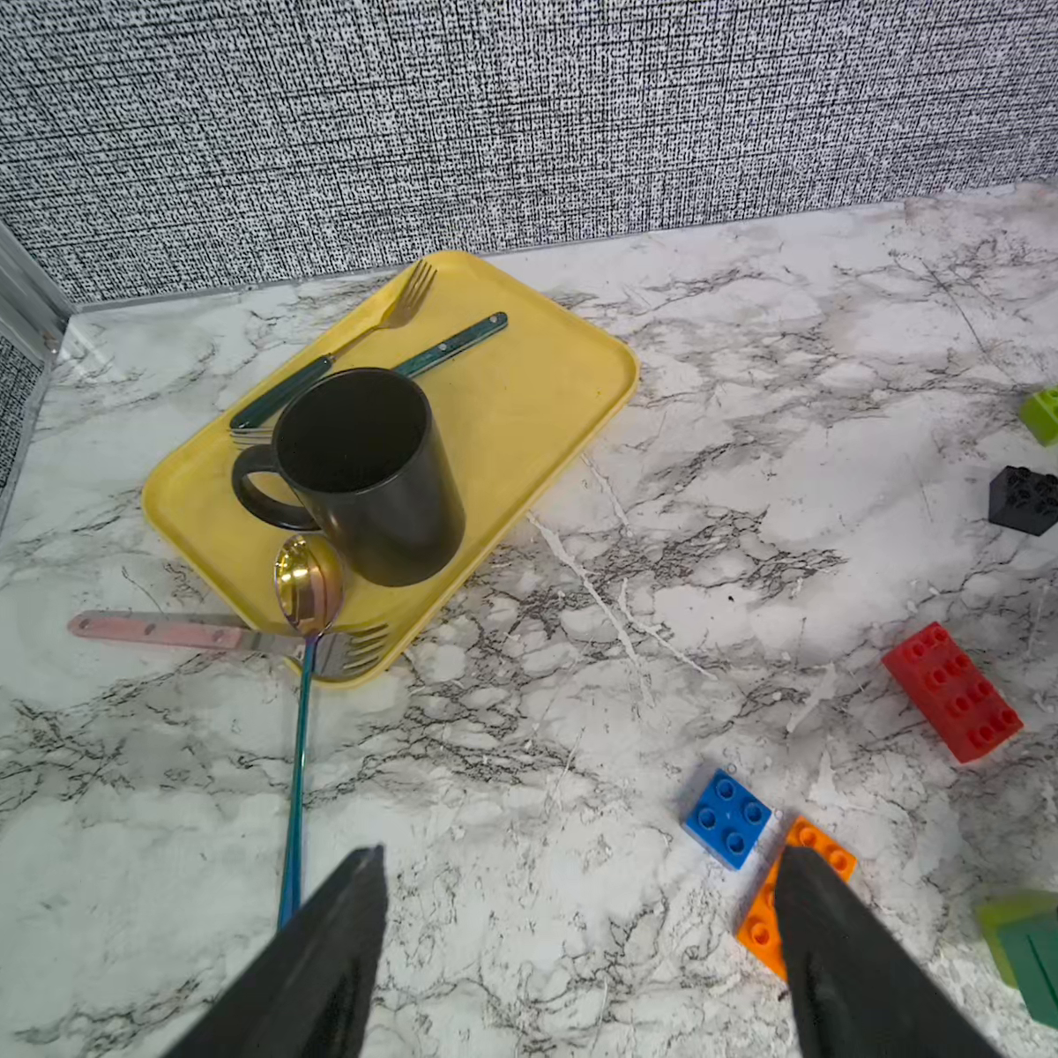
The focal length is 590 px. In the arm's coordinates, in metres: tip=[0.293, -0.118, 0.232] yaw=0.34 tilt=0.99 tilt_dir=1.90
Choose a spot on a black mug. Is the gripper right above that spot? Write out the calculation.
Black mug: pixel (354, 450)
Where the gripper would land: (569, 892)
Offset right in the picture ≈ -0.126 m
Offset up in the picture ≈ 0.213 m
Picture right, in the arm's axes = (cos(yaw), sin(yaw)) = (cos(0.34), sin(0.34)) = (0.943, 0.333)
Picture up, in the arm's axes = (-sin(yaw), cos(yaw)) = (-0.333, 0.943)
Move = offset right × picture right + offset up × picture up = -0.126 × (0.943, 0.333) + 0.213 × (-0.333, 0.943) = (-0.190, 0.159) m
Goal = tip + move = (0.293, -0.118) + (-0.190, 0.159) = (0.103, 0.041) m
Distance to move = √((-0.190)² + 0.159²) = 0.248 m
Lined up (within 0.02 m)? 0.248 ≥ 0.02, so no
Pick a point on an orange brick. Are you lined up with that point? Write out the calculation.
Orange brick: pixel (760, 935)
Where the gripper would land: (569, 892)
Offset right in the picture ≈ 0.087 m
Offset up in the picture ≈ -0.017 m
Picture right, in the arm's axes = (cos(yaw), sin(yaw)) = (cos(0.34), sin(0.34)) = (0.943, 0.333)
Picture up, in the arm's axes = (-sin(yaw), cos(yaw)) = (-0.333, 0.943)
Move = offset right × picture right + offset up × picture up = 0.087 × (0.943, 0.333) + (-0.017) × (-0.333, 0.943) = (0.088, 0.013) m
Goal = tip + move = (0.293, -0.118) + (0.088, 0.013) = (0.381, -0.105) m
Distance to move = √(0.088² + 0.013²) = 0.089 m
Lined up (within 0.02 m)? 0.089 ≥ 0.02, so no
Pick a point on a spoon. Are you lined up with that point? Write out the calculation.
Spoon: pixel (308, 563)
Where the gripper would land: (569, 892)
Offset right in the picture ≈ -0.145 m
Offset up in the picture ≈ 0.149 m
Picture right, in the arm's axes = (cos(yaw), sin(yaw)) = (cos(0.34), sin(0.34)) = (0.943, 0.333)
Picture up, in the arm's axes = (-sin(yaw), cos(yaw)) = (-0.333, 0.943)
Move = offset right × picture right + offset up × picture up = -0.145 × (0.943, 0.333) + 0.149 × (-0.333, 0.943) = (-0.186, 0.092) m
Goal = tip + move = (0.293, -0.118) + (-0.186, 0.092) = (0.107, -0.026) m
Distance to move = √((-0.186)² + 0.092²) = 0.208 m
Lined up (within 0.02 m)? 0.208 ≥ 0.02, so no
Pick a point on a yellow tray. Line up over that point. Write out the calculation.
Yellow tray: pixel (525, 394)
Where the gripper would land: (569, 892)
Offset right in the picture ≈ -0.030 m
Offset up in the picture ≈ 0.293 m
Picture right, in the arm's axes = (cos(yaw), sin(yaw)) = (cos(0.34), sin(0.34)) = (0.943, 0.333)
Picture up, in the arm's axes = (-sin(yaw), cos(yaw)) = (-0.333, 0.943)
Move = offset right × picture right + offset up × picture up = -0.030 × (0.943, 0.333) + 0.293 × (-0.333, 0.943) = (-0.126, 0.266) m
Goal = tip + move = (0.293, -0.118) + (-0.126, 0.266) = (0.167, 0.148) m
Distance to move = √((-0.126)² + 0.266²) = 0.294 m
Lined up before the move (within 0.02 m)? 0.294 ≥ 0.02, so no
